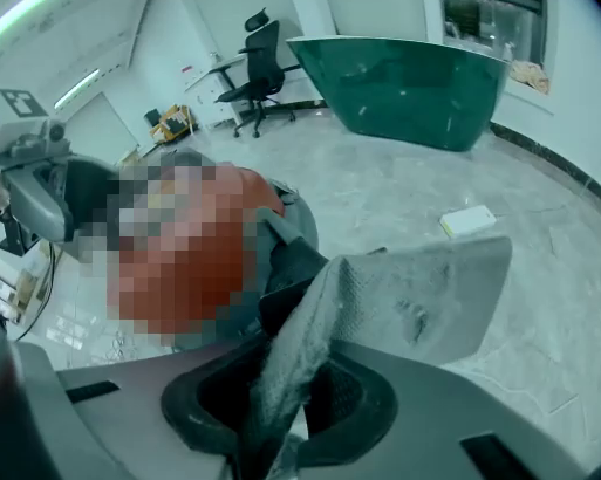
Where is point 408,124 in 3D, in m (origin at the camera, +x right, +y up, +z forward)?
(0.585, 0.614, 0.788)

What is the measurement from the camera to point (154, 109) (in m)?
3.21

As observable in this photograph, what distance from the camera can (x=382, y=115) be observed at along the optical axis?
0.83m

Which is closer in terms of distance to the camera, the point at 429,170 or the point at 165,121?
the point at 429,170

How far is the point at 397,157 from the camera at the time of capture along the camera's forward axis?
814 millimetres

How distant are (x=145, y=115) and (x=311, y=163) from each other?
5535 millimetres

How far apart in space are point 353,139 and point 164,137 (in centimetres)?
391.2

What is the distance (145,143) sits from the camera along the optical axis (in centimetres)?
348.1

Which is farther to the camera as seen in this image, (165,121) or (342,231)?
(165,121)

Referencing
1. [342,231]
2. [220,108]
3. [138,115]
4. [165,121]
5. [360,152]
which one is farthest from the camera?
[138,115]

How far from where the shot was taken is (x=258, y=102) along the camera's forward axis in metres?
1.48

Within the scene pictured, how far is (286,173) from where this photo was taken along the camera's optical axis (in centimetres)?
95.0

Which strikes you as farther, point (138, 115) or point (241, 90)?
point (138, 115)

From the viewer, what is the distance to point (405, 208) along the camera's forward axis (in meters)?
0.61

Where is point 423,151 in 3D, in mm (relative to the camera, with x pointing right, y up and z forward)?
(662, 472, 804)

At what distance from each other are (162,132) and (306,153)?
3810mm

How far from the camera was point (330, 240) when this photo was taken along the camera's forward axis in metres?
0.61

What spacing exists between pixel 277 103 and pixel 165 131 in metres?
2.73

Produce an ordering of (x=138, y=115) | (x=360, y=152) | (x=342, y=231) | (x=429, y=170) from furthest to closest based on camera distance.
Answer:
1. (x=138, y=115)
2. (x=360, y=152)
3. (x=429, y=170)
4. (x=342, y=231)

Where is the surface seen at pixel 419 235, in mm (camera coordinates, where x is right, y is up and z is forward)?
(397, 16, 536)

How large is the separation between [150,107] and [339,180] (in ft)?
19.05

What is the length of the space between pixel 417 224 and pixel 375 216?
151 mm

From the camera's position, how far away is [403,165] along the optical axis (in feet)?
2.52
